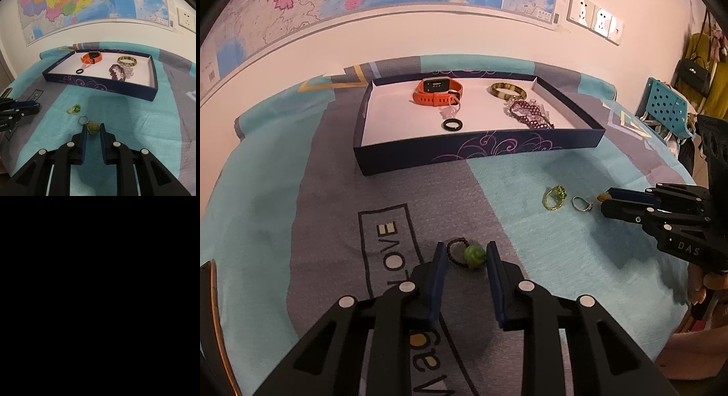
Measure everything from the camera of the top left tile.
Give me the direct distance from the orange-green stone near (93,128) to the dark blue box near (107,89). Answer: A straight line from the orange-green stone near (93,128) to the dark blue box near (107,89) would be 9.0 centimetres long.
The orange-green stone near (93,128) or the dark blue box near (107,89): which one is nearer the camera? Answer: In this photo, of the orange-green stone near (93,128) and the dark blue box near (107,89), the one closer to the camera is the orange-green stone.
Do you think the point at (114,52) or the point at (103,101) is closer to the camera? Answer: Looking at the point at (114,52) and the point at (103,101), what sits nearer the lens is the point at (103,101).
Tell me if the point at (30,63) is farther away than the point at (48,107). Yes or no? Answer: yes
